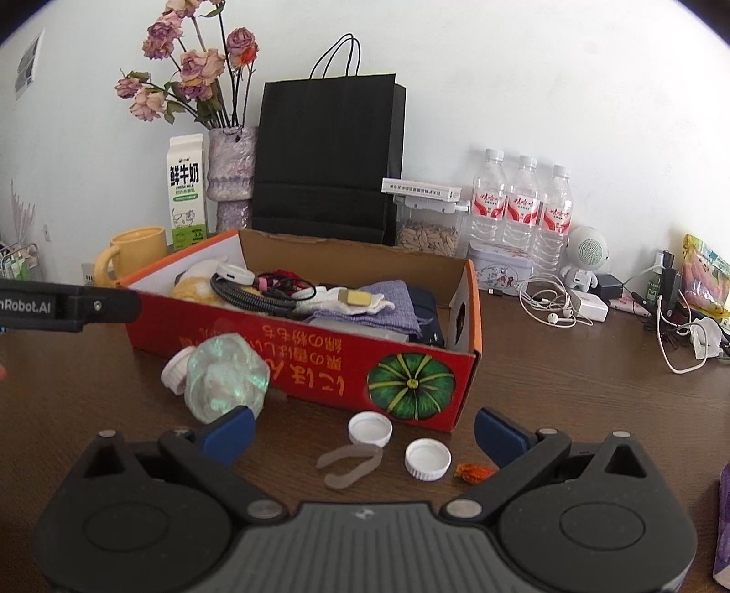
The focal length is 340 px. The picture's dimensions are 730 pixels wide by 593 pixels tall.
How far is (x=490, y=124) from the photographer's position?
0.51 metres

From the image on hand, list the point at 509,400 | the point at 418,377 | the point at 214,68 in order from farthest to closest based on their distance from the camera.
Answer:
the point at 214,68 → the point at 509,400 → the point at 418,377

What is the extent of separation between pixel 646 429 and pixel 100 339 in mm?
595

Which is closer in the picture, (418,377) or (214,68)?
(418,377)

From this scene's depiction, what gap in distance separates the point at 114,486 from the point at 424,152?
650 mm

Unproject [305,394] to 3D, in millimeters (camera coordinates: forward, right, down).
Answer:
(256, -47, 50)

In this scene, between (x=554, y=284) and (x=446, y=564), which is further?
(x=554, y=284)

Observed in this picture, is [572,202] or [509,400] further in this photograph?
[572,202]

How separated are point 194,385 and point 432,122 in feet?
1.92

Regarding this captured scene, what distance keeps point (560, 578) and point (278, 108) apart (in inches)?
25.88

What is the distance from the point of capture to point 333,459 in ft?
0.69

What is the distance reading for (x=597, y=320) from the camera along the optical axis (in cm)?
45.1

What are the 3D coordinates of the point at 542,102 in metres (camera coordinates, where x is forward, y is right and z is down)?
(0.454, 0.322, -0.414)

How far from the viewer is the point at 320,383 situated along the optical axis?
24.5cm

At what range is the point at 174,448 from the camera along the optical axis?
7.3cm

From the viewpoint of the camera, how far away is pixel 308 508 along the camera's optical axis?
55mm

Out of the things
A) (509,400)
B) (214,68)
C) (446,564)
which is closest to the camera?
(446,564)

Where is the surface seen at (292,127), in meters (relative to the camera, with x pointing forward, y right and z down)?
(0.507, -0.128, -0.352)

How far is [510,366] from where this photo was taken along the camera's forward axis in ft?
1.08

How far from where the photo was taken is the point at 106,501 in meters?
0.05

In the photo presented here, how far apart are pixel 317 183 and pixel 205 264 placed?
0.911 ft

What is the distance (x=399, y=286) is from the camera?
0.39 meters

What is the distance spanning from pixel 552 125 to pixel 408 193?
0.34 metres
